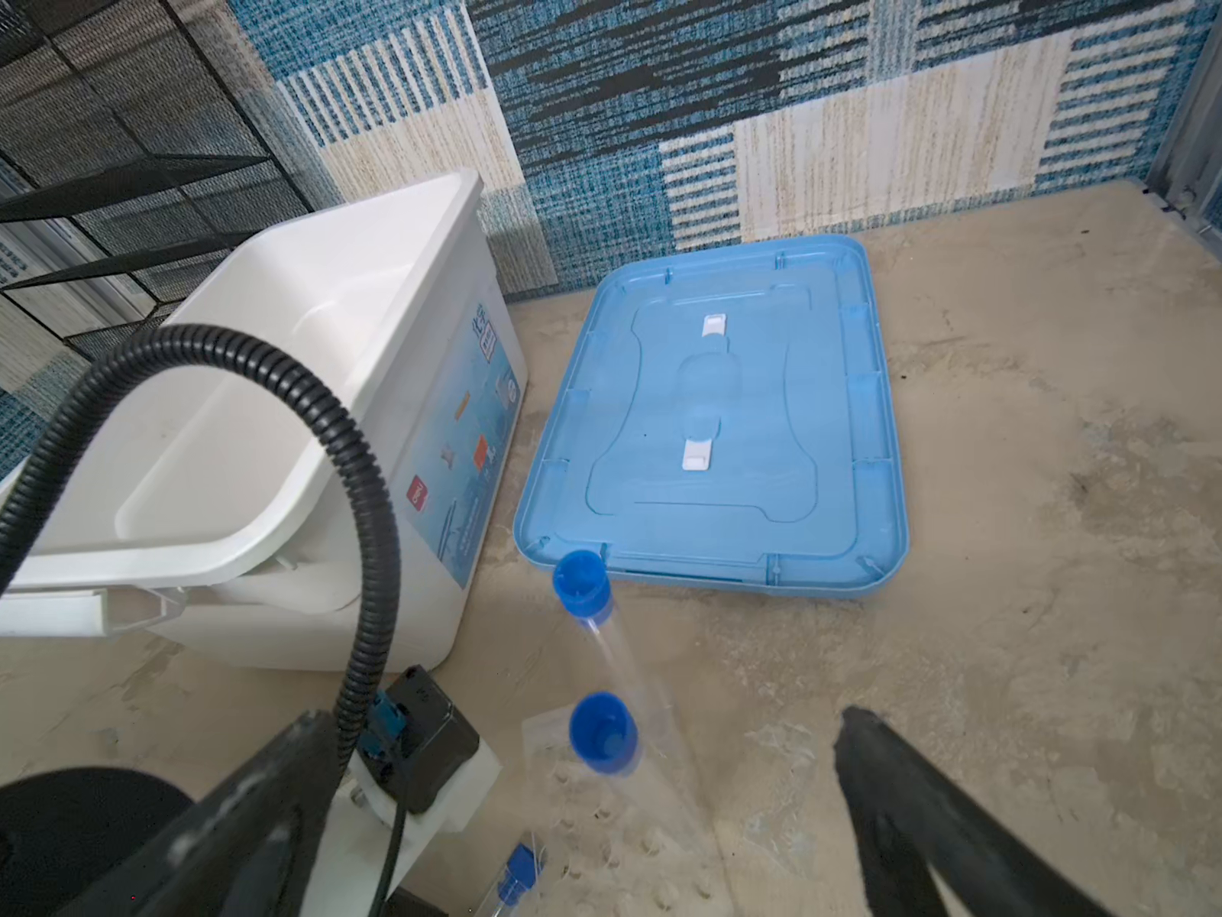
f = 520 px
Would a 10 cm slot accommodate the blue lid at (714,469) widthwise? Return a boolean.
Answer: false
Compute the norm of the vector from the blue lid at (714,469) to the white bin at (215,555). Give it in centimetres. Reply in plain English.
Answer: Around 28.3 cm, point to point.
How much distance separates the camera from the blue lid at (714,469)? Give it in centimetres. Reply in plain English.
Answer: Roughly 36.0 cm.
